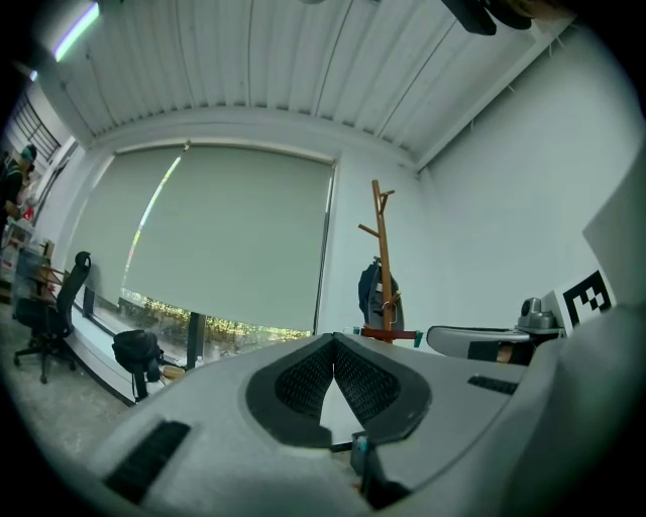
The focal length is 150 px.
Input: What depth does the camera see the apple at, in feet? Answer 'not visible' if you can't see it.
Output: not visible
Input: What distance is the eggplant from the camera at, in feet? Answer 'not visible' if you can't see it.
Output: not visible
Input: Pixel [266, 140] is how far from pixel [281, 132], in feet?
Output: 0.5
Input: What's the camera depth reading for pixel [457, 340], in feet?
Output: 0.3
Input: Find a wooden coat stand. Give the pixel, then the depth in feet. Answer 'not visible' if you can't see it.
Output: [383, 264], 1.8 feet
